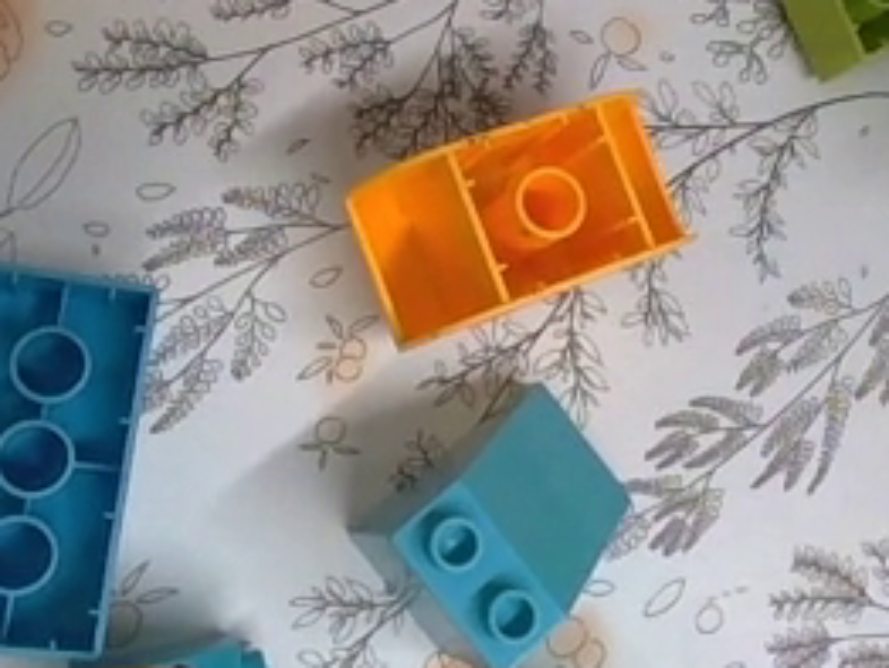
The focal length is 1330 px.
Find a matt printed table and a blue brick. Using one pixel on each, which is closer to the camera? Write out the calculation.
Matt printed table: at (846, 313), depth ≈ 30.6 cm
Blue brick: at (493, 534), depth ≈ 22.9 cm
Depths: 22.9 < 30.6
Closer to the camera: blue brick
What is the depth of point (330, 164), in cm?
27.0
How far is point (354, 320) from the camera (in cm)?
26.6
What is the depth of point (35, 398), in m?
0.22
